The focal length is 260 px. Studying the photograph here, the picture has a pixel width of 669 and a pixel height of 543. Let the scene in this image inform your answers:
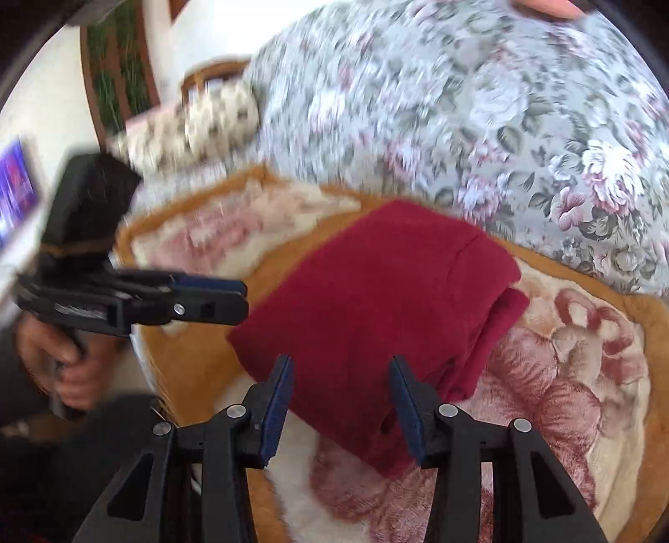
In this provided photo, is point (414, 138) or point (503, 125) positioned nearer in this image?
point (503, 125)

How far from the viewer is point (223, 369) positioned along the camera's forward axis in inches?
9.07

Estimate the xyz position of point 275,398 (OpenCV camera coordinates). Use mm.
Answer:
(-21, 36, 84)

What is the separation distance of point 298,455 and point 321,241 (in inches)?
11.27

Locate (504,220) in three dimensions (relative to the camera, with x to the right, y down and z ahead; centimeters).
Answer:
(26.3, -12.0, 33.2)

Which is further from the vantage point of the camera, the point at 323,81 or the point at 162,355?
the point at 323,81

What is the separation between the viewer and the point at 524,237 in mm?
319

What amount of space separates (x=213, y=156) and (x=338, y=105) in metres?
0.38

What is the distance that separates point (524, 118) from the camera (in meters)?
0.25

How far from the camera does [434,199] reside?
405mm

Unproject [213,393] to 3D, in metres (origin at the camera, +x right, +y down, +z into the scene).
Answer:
(-0.117, 0.092, 0.214)

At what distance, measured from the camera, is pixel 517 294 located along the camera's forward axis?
21.1cm

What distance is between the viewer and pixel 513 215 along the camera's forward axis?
31.6cm

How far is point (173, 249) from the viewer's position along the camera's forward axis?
1.378ft

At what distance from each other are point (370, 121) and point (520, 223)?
0.34 meters

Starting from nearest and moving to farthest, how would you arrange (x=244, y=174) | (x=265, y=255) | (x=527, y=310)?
(x=527, y=310)
(x=265, y=255)
(x=244, y=174)

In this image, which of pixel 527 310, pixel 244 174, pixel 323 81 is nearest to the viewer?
pixel 527 310

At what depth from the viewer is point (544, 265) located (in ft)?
0.91

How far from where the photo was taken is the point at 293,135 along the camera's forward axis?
574mm

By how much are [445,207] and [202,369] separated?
428mm

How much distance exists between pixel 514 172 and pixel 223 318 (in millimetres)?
422

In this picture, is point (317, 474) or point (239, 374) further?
point (239, 374)

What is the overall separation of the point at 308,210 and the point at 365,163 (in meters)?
0.16
